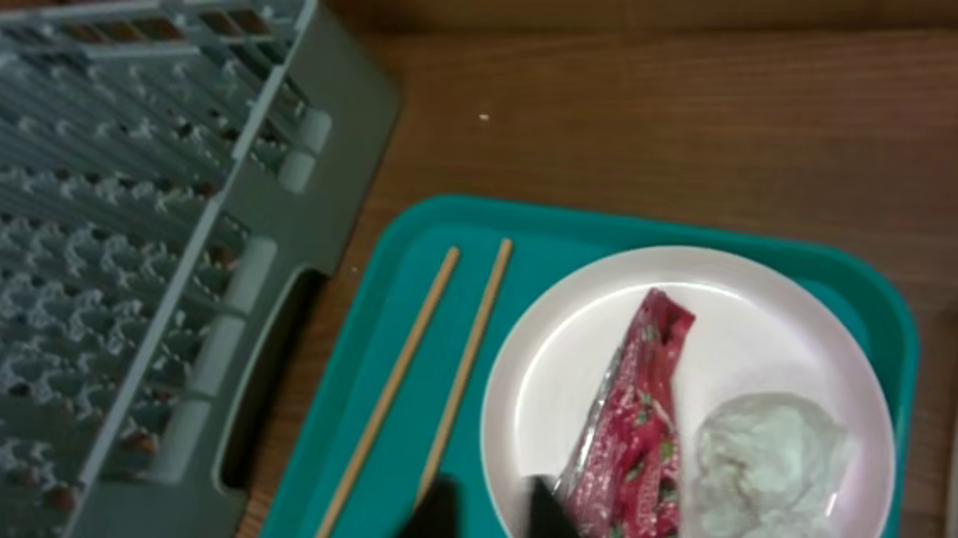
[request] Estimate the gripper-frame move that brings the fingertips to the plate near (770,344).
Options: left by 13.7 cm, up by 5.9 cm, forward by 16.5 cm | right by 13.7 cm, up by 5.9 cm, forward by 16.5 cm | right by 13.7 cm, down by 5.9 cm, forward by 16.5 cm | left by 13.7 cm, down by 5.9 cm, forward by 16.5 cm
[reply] right by 13.7 cm, down by 5.9 cm, forward by 16.5 cm
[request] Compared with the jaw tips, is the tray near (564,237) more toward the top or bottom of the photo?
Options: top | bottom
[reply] top
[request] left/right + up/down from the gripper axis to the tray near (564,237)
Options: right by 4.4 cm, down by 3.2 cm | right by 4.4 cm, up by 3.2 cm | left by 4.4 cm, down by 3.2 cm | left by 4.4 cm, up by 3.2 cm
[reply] right by 4.4 cm, down by 3.2 cm
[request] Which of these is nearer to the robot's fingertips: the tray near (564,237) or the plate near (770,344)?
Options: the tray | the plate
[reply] the plate
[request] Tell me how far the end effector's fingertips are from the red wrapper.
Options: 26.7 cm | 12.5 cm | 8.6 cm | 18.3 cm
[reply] 18.3 cm
